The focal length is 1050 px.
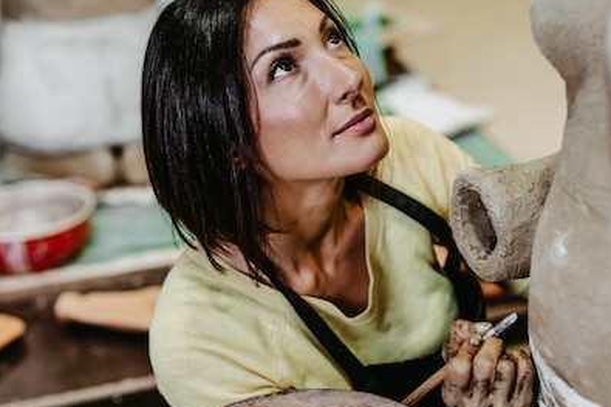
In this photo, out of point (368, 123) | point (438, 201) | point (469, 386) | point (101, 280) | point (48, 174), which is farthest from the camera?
point (48, 174)

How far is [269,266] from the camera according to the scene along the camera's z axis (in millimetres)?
1370

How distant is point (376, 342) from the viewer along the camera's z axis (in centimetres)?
142

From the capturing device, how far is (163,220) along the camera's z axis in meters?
2.51

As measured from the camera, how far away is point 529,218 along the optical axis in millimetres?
1079

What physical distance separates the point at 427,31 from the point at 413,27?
5 centimetres

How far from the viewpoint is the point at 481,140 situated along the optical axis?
8.84 ft

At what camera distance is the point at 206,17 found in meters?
1.29

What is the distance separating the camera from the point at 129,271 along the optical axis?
2.31 metres

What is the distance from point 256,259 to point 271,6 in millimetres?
322

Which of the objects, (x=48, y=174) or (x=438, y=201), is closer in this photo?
(x=438, y=201)

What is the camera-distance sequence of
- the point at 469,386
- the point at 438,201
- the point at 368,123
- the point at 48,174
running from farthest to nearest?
the point at 48,174 > the point at 438,201 > the point at 368,123 > the point at 469,386

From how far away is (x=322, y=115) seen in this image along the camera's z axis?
4.18 ft

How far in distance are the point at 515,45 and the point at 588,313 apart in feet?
13.3

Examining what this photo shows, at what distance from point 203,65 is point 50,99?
139 centimetres

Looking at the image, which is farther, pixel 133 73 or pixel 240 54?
pixel 133 73

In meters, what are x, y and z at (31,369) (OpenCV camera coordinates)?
(-0.51, 0.31, 1.97)

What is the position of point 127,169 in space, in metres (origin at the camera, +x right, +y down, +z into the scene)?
(-0.45, -0.09, 2.67)

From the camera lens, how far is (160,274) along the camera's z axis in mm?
2295

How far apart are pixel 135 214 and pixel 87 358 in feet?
2.06

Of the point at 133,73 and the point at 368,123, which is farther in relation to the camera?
the point at 133,73

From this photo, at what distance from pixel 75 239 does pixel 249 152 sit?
112 centimetres

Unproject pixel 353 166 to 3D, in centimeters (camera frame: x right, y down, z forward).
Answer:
(6, -4, 127)
